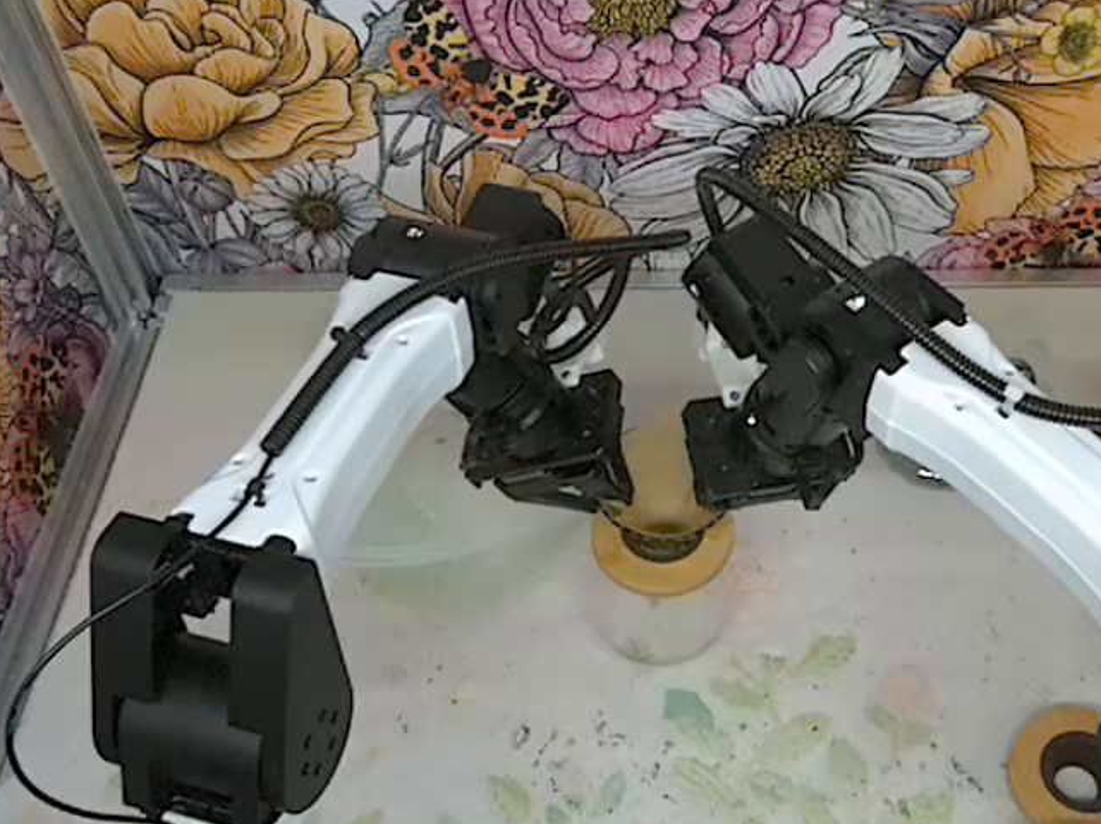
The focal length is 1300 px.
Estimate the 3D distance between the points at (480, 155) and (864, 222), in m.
0.36
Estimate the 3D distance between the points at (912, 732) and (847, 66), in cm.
55.2
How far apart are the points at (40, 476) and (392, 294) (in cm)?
63.7
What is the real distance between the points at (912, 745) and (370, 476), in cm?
50.1
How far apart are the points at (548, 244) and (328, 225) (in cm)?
52.7
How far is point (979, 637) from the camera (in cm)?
100.5
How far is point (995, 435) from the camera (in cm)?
61.1
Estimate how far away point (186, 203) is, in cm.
122.2
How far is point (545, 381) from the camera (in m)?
0.79
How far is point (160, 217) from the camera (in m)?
1.24
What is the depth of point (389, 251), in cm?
68.1
